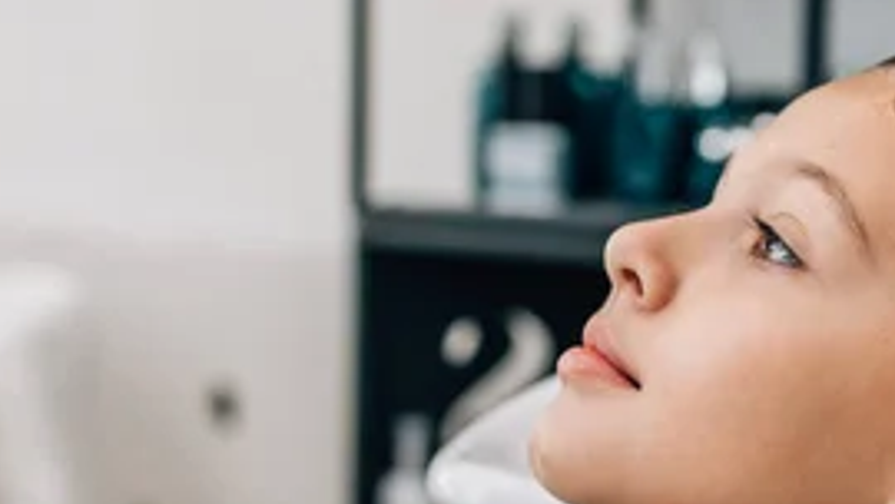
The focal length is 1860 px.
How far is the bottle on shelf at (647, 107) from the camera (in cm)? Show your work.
Endpoints: (652, 28), (644, 206)
Real size: about 19.0 cm
Size in the image = sqrt((652 - 644)^2 + (206 - 28)^2) = 178 px
Depth = focal length * real size / size in the image = 1860 * 19.0 / 178 = 198.5 cm
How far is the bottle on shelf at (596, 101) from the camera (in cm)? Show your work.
Endpoints: (574, 23), (581, 200)
Real size: about 19.7 cm
Size in the image = sqrt((581 - 574)^2 + (200 - 23)^2) = 177 px
Depth = focal length * real size / size in the image = 1860 * 19.7 / 177 = 207.0 cm
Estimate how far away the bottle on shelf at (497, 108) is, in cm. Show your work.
Endpoints: (504, 19), (483, 196)
Real size: about 19.8 cm
Size in the image = sqrt((504 - 483)^2 + (196 - 19)^2) = 178 px
Depth = focal length * real size / size in the image = 1860 * 19.8 / 178 = 206.9 cm
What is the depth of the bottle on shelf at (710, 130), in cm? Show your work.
Endpoints: (705, 32), (705, 202)
Real size: about 17.6 cm
Size in the image = 202 - 32 = 170 px
Depth = focal length * real size / size in the image = 1860 * 17.6 / 170 = 192.6 cm
